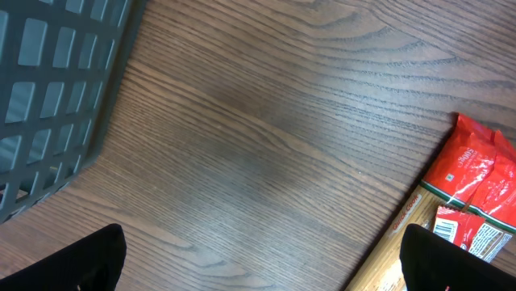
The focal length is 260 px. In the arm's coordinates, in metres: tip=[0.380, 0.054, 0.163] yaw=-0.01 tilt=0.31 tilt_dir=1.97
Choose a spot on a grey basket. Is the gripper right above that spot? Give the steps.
Grey basket: at (67, 37)
Going straight down, the gripper lands at: (279, 150)
Gap right in the picture ≈ -0.133 m
Gap up in the picture ≈ 0.089 m
Picture right, in the arm's axes = (cos(yaw), sin(yaw)) = (cos(-0.01), sin(-0.01)) = (1.000, -0.010)
Picture up, in the arm's axes = (-sin(yaw), cos(yaw)) = (0.010, 1.000)
Move = gap right × picture right + gap up × picture up = -0.133 × (1.000, -0.010) + 0.089 × (0.010, 1.000) = (-0.132, 0.090) m
Goal = tip + move = (0.380, 0.054) + (-0.132, 0.090) = (0.248, 0.144) m
Length of the move = √((-0.132)² + 0.090²) = 0.160 m
Lined up (within 0.02 m)? 0.160 ≥ 0.02, so no
